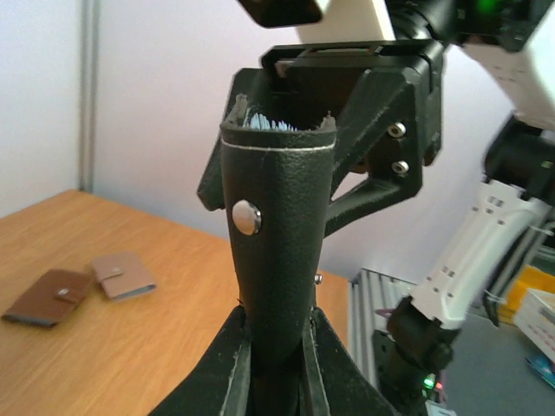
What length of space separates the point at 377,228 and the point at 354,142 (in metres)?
0.678

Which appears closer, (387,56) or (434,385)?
(387,56)

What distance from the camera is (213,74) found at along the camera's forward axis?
71.5cm

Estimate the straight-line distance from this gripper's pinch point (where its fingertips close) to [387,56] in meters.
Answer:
0.122

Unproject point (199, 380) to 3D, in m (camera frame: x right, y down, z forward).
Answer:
(-0.013, 0.030, 0.058)

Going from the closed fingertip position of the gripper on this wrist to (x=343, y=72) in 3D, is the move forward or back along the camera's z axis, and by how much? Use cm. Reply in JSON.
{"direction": "forward", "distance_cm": 6.1}

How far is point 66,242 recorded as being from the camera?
0.643 m

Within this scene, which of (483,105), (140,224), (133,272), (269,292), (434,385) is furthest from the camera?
(140,224)

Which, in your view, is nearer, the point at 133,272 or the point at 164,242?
the point at 133,272

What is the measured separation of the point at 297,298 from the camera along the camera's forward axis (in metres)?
0.068

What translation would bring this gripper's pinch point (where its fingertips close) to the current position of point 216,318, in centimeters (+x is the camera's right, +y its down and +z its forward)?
(-9.8, 15.4, 46.7)

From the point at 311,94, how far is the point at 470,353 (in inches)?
26.17

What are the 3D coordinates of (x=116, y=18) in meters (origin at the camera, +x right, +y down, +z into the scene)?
(-0.333, -0.393, 0.707)

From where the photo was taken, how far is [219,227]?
83.7 centimetres

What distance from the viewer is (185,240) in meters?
0.749

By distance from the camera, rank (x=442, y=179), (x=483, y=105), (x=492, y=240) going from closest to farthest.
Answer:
(x=492, y=240)
(x=483, y=105)
(x=442, y=179)

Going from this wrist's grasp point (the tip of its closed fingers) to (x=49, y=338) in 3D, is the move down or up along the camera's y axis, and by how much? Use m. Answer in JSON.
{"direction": "down", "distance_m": 0.146}

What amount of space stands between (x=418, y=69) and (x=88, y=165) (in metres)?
0.875

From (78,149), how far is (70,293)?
440 millimetres

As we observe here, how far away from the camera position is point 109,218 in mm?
751

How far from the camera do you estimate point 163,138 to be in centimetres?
78.6

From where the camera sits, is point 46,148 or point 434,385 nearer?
point 434,385

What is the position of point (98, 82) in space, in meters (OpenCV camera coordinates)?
(-0.401, -0.280, 0.766)

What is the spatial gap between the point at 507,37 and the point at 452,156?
0.510 meters

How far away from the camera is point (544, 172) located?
37.3 centimetres

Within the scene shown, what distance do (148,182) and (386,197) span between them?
76.6 cm

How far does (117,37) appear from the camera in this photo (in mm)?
723
